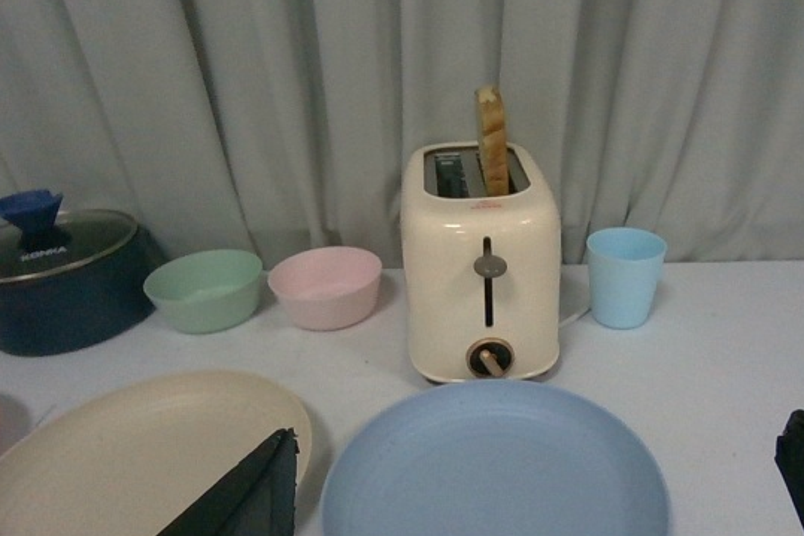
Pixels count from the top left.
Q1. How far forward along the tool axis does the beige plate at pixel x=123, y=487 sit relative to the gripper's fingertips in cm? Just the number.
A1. 22.0

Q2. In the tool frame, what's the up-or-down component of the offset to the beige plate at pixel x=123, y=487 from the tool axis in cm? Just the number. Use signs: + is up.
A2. -25.7

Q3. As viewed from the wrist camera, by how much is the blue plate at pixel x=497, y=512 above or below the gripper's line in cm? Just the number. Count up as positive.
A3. -25.1

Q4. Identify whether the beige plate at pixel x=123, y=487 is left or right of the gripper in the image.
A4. left

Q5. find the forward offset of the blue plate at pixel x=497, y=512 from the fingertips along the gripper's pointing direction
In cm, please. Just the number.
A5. 19.5

